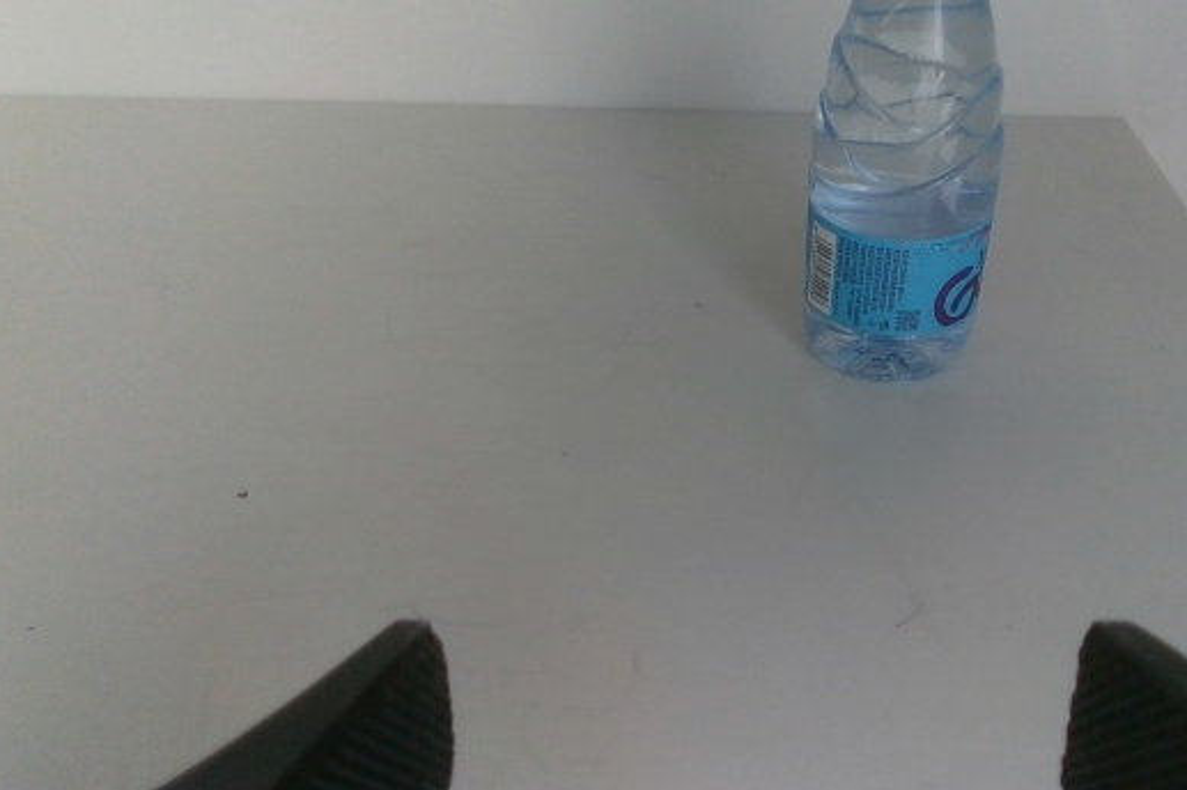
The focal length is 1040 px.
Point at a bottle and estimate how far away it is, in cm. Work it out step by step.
Location: (910, 138)
Endpoints: (812, 178), (994, 197)
Apparent size = √((994 − 812)² + (197 − 178)²) = 183 px
Actual size ≈ 6.2 cm
Distance from the camera = focal length × actual size / apparent size = 1040 × 6.2 / 183 = 35.2 cm
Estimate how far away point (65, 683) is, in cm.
28.3
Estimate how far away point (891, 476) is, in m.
0.355
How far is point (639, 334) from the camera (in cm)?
42.5
